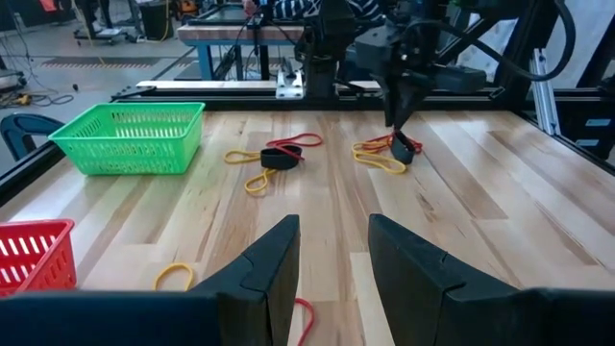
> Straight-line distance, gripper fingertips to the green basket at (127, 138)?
Distance is 325 mm.
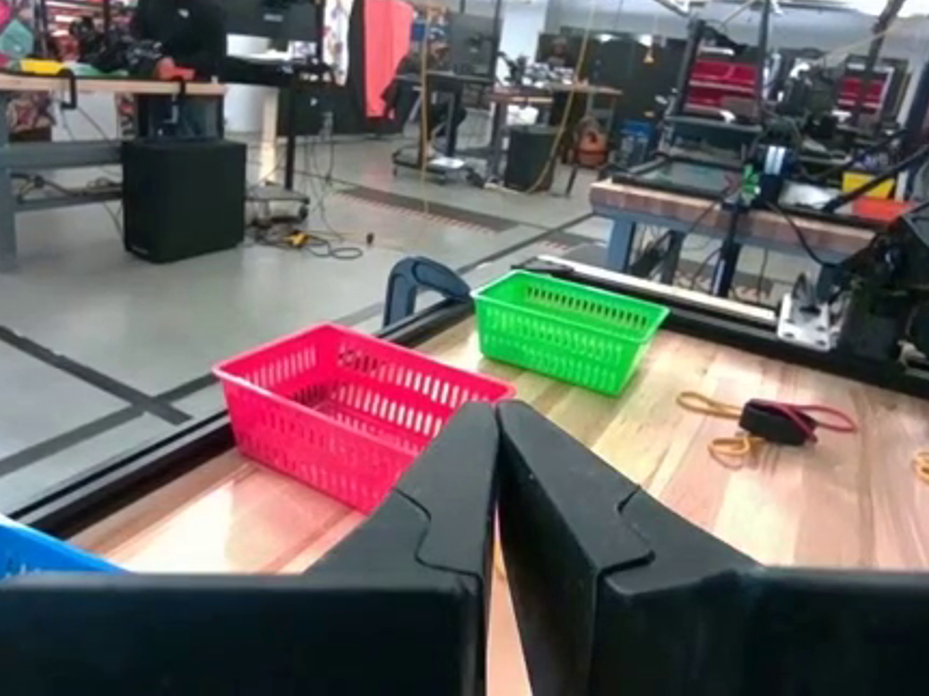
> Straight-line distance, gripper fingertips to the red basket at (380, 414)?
Distance is 373 mm.
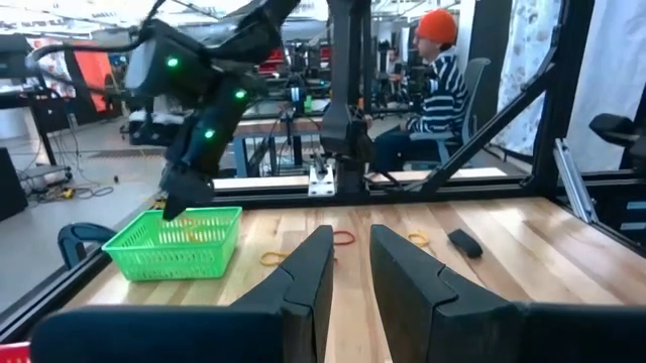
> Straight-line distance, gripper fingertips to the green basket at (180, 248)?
Distance is 350 mm.
